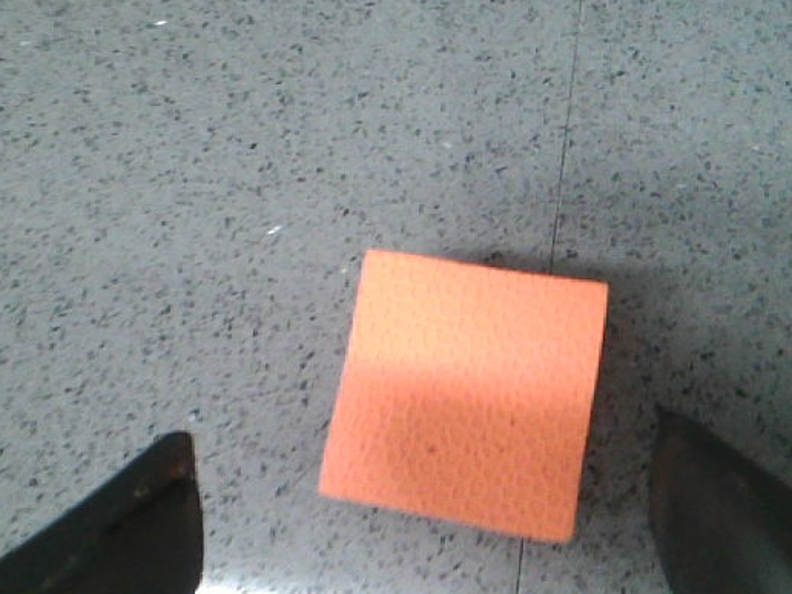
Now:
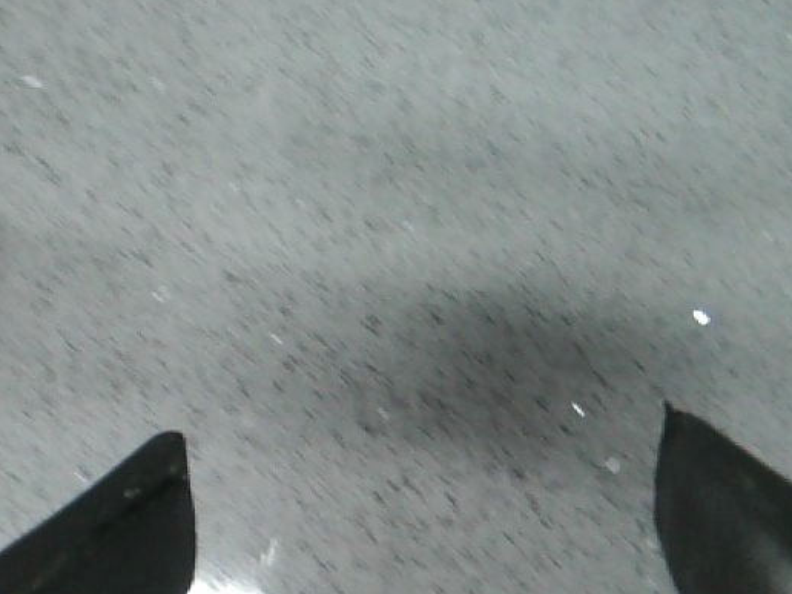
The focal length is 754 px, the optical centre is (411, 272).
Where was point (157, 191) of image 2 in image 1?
[268, 123]
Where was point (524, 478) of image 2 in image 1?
hidden
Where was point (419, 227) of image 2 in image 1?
[547, 149]
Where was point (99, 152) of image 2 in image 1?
[215, 89]
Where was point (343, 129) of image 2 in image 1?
[461, 48]
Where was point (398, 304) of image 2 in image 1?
[521, 235]
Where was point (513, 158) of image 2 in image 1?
[662, 65]
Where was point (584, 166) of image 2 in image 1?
[754, 68]
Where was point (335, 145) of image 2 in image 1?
[452, 65]
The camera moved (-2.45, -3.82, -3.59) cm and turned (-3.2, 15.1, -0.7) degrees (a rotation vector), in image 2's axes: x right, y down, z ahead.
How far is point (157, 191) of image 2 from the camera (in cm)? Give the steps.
Match in image 1: (268, 123)
Lens distortion: small
Without the rotation = (268, 123) rotated by (3.2, -15.1, 0.7) degrees = (45, 59)
Shift in y = 59 - 191 = -132 px
Pixels from centre = 59 - 272 = -213 px
Depth = (focal length · move down - pixels from centre · move ahead) / shift = (754 · (-3.82) - (-213) · (-3.59)) / (-132) = (-2880.28 - 764.67) / (-132) = -3644.95 / (-132) = 27.6 cm
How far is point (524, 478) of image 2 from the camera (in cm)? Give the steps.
Match in image 1: hidden, so can't triangulate
Depth by eye ≈ 27.9 cm
